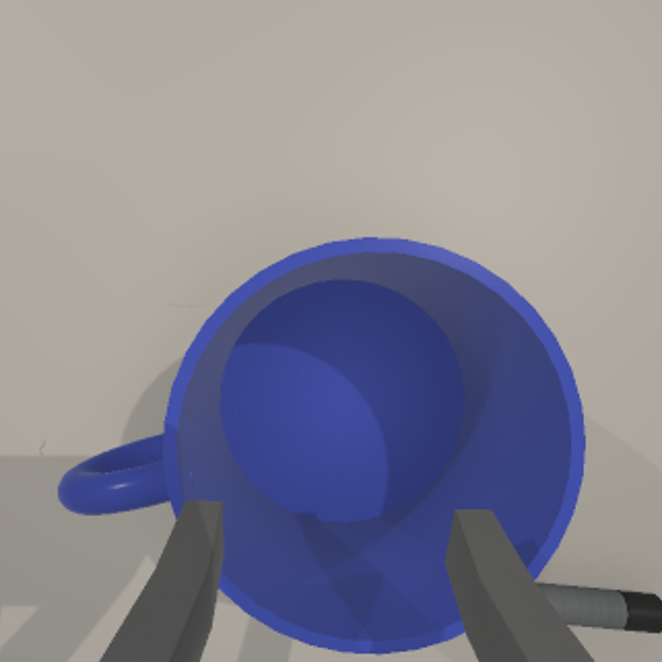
(1) Determine the left-right offset of the mug located at (359, 440) from the fingertips. Use millimeters.
Solution: 13 millimetres to the right.
(2) hand lined up w/ pixel (291, 535) to within 20 millimetres?
A) No B) Yes
Solution: A
(3) How far forward must the end effector still travel before its fingertips draw even with the mug located at (359, 440)?
A) 112 millimetres B) 77 millimetres
Solution: B
(4) Would the hand remain short of pixel (291, 535) following a 100 millimetres forward move along its axis?
A) Yes B) No
Solution: B
